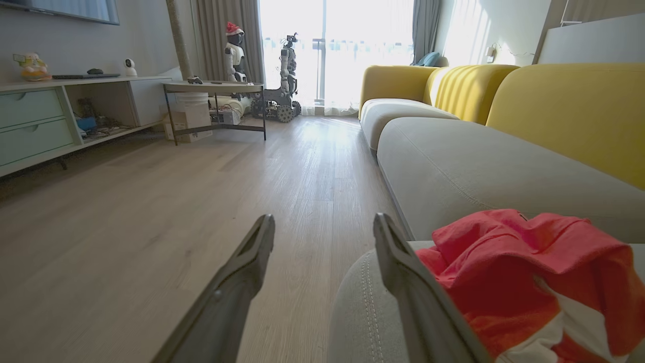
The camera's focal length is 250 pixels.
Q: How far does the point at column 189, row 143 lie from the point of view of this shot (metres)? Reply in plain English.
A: The camera sees the point at column 189, row 143 at a depth of 2.19 m.
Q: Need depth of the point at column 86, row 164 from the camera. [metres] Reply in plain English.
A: The point at column 86, row 164 lies at roughly 1.65 m from the camera.
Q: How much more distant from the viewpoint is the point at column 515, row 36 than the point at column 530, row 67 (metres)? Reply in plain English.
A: The distance from the camera to the point at column 515, row 36 exceeds that to the point at column 530, row 67 by 0.47 m.
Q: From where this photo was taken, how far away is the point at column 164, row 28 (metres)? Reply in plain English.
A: The point at column 164, row 28 lies at roughly 2.55 m from the camera.
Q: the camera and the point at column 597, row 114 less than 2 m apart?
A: Yes
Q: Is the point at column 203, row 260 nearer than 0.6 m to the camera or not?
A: No
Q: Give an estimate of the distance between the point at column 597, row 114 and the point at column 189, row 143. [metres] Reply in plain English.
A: In the real scene, the point at column 597, row 114 and the point at column 189, row 143 are separated by 2.55 m, point to point.
